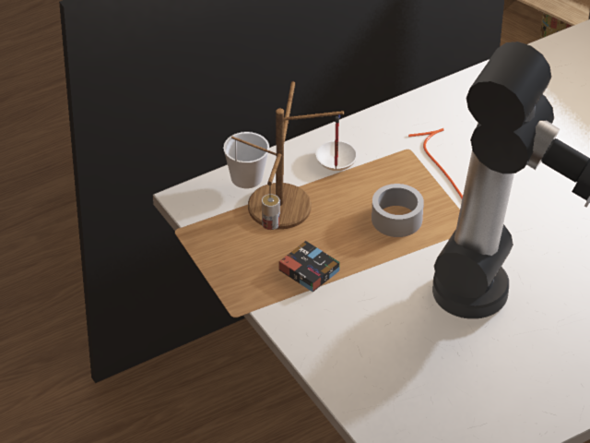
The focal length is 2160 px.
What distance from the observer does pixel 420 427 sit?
3783 mm

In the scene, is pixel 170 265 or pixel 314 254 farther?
pixel 170 265

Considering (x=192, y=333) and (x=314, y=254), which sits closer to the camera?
(x=314, y=254)

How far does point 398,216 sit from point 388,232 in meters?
0.042

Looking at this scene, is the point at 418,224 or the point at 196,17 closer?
the point at 418,224

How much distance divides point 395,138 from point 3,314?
1279 millimetres

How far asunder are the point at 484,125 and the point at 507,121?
0.048 meters

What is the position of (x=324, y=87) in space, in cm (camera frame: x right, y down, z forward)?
(6.6, -29.7, 479.1)

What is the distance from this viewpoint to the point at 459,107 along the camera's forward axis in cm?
439.4

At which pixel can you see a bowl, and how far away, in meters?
(344, 159), 4.274 meters

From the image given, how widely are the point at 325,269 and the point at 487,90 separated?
0.587 metres

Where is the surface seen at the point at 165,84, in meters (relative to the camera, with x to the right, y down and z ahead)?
(-0.270, -0.286, 4.514)

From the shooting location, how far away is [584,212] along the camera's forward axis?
164.41 inches

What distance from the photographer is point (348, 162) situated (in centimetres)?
426.5

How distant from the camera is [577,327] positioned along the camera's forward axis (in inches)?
155.86

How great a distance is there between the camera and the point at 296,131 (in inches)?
190.20

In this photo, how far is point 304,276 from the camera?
4010 millimetres

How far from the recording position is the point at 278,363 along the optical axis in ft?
16.559
